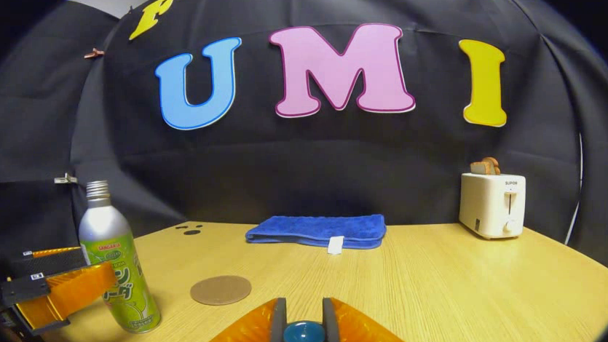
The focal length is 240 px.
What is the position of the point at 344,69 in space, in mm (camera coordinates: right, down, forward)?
(110, -326, 592)

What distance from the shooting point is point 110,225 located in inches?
6.08

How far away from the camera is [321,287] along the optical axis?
1.036ft

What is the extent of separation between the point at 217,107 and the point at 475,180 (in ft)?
2.53

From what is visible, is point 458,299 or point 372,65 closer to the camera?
point 458,299

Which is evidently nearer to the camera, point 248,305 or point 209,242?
point 248,305

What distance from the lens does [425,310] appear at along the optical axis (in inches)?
8.44

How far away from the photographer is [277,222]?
693mm

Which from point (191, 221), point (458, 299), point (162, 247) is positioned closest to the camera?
point (458, 299)

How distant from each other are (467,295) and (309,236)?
42.0 cm

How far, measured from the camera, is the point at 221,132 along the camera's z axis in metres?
0.69

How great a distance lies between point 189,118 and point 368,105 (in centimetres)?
53.7

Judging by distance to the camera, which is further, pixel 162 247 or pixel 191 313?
pixel 162 247

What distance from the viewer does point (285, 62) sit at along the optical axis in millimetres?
615

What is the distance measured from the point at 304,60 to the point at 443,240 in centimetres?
66.6

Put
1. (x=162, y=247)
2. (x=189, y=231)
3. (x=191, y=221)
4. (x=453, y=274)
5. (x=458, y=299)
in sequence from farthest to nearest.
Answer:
(x=191, y=221) → (x=189, y=231) → (x=162, y=247) → (x=453, y=274) → (x=458, y=299)

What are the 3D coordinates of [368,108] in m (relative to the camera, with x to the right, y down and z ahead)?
(0.175, -0.199, 0.611)

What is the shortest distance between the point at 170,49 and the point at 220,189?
61.3cm

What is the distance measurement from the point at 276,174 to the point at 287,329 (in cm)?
62.3

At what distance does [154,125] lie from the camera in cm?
69.4

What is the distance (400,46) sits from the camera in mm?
540

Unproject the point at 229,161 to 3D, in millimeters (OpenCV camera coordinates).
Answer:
(-237, -37, 715)

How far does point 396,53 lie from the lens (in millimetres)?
549
